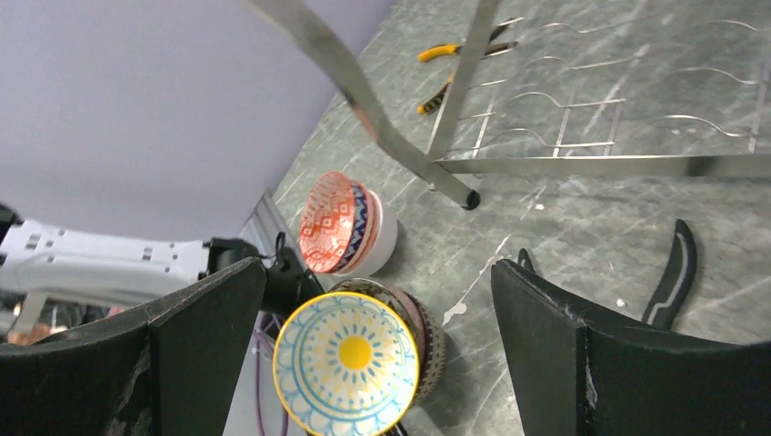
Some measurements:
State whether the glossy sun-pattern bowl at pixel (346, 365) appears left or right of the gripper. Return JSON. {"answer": "left"}
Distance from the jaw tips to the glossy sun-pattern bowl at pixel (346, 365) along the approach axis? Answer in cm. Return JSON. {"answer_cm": 4.6}
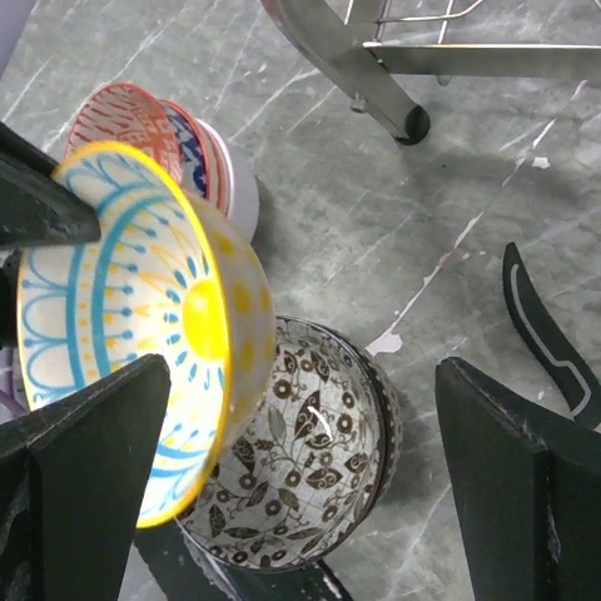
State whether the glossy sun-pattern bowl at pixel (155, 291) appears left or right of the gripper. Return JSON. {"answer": "left"}
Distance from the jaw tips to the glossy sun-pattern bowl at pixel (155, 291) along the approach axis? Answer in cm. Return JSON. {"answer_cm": 6.2}
